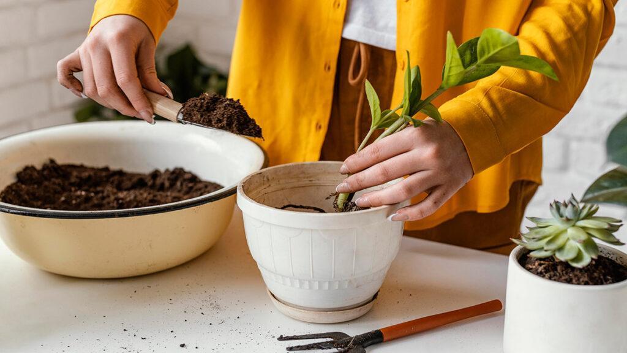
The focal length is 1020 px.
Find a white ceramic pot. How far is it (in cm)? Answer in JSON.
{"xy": [315, 238], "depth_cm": 107.0}
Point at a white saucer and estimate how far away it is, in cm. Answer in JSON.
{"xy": [322, 312], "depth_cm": 113.0}
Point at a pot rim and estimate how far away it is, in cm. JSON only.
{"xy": [299, 213], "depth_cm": 106.0}
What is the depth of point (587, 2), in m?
1.22
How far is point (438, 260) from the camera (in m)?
1.28
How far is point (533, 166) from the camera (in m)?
1.43
